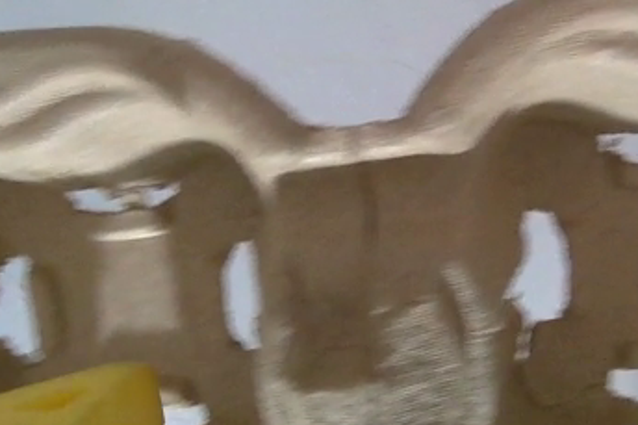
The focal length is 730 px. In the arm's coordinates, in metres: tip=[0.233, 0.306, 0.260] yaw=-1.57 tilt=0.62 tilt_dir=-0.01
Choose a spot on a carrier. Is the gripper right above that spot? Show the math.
Carrier: pixel (392, 253)
Where the gripper would land: (434, 389)
Error right in the image ~ -0.006 m
Error up in the image ~ 0.019 m
Image right, in the arm's axes = (cos(yaw), sin(yaw)) = (cos(-1.57), sin(-1.57)) = (0.001, -1.000)
Image up, in the arm's axes = (-sin(yaw), cos(yaw)) = (1.000, 0.001)
Move = error right * image right + error up * image up = -0.006 * (0.001, -1.000) + 0.019 * (1.000, 0.001) = (0.019, 0.006) m
Goal = tip + move = (0.233, 0.306) + (0.019, 0.006) = (0.252, 0.312) m
Distance to move = sqrt(0.019**2 + 0.006**2) = 0.01992 m
Lined up (within 0.02 m)? 0.01992 < 0.02, so yes
